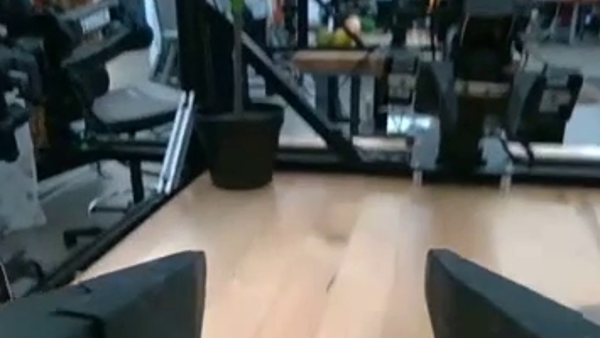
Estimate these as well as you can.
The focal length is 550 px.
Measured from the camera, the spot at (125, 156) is 80.9 centimeters away.
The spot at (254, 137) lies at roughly 67.0 centimeters from the camera.
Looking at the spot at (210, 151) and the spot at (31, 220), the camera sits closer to the spot at (210, 151).
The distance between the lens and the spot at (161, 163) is 76.9 centimeters.
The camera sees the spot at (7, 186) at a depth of 189.5 centimeters.
